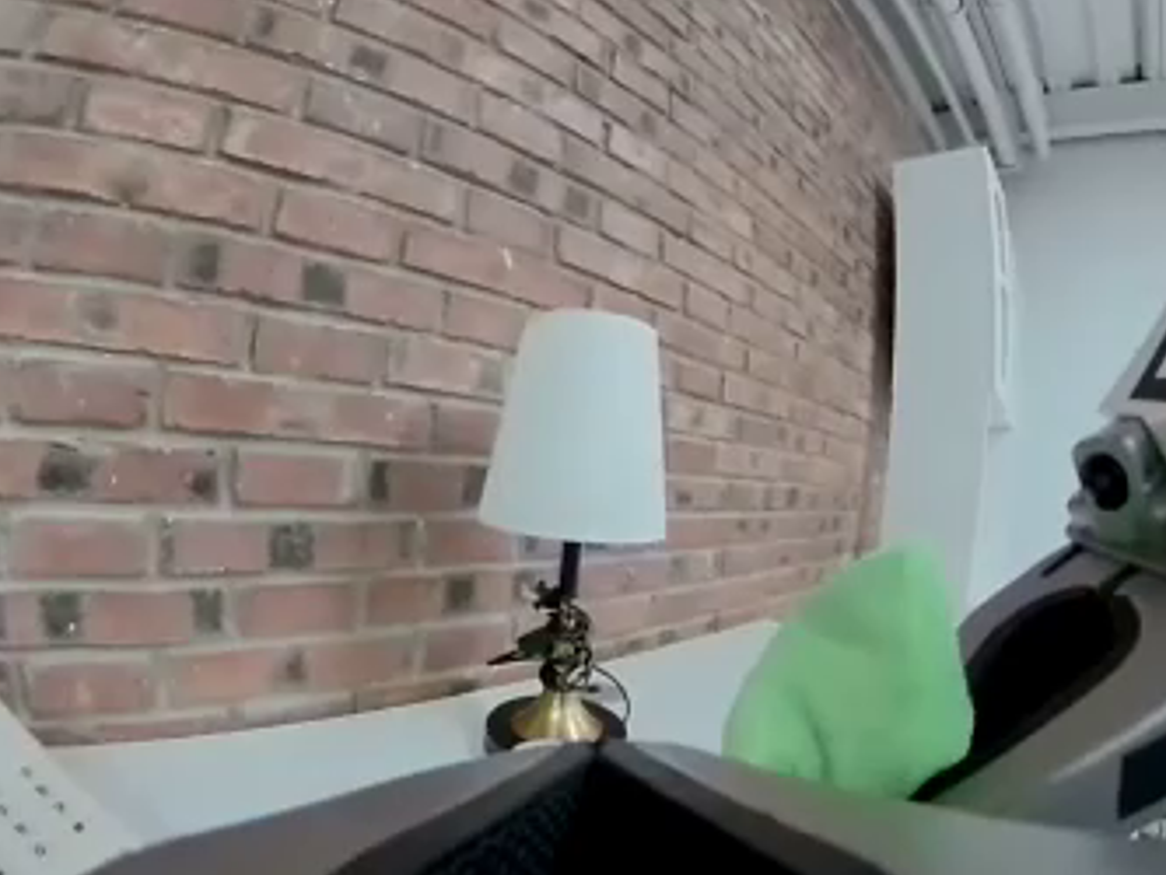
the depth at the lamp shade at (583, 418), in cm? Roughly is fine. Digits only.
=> 39
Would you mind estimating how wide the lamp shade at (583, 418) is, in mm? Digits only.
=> 126
